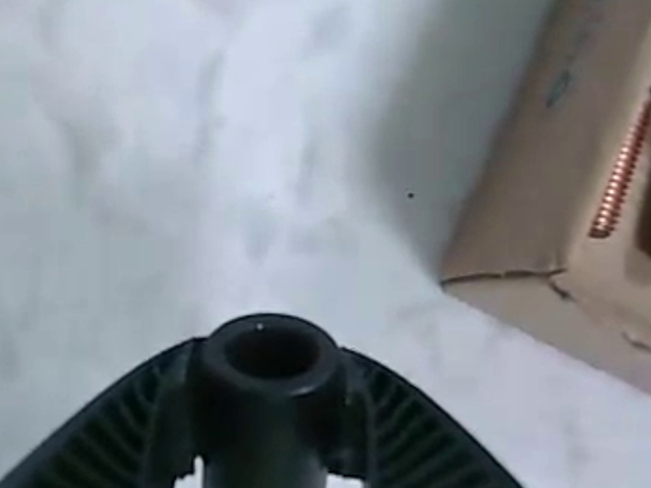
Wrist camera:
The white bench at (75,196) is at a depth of 0.158 metres.
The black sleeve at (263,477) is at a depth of 0.120 metres.
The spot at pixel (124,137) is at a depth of 0.161 metres.
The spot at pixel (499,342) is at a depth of 0.168 metres.
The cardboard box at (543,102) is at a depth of 0.157 metres.
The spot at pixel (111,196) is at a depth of 0.159 metres.
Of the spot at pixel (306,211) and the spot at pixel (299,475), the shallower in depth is the spot at pixel (299,475).
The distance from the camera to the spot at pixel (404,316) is 0.166 metres.
